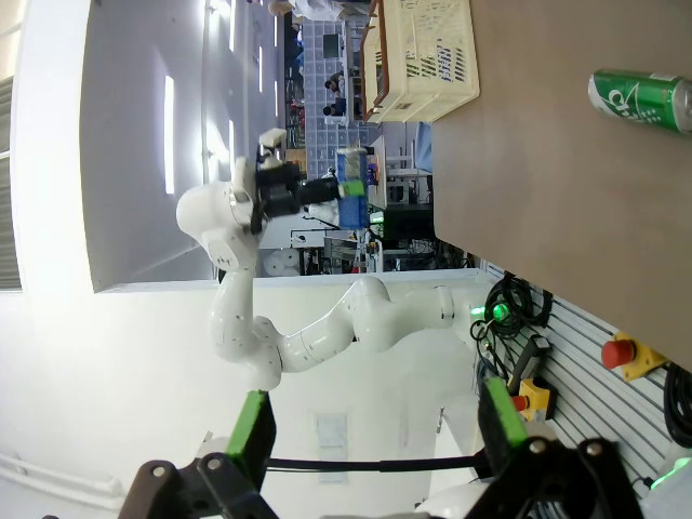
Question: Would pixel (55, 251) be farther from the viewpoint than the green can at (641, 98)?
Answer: yes

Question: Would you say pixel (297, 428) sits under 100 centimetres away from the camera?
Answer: no

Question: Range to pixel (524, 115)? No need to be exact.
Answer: 62 centimetres

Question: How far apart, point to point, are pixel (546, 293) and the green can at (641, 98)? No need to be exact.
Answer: 53 centimetres

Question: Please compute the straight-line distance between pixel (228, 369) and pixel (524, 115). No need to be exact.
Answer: 187 centimetres

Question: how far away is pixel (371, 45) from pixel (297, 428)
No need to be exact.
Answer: 199 centimetres

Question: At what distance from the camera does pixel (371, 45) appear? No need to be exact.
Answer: 94 centimetres

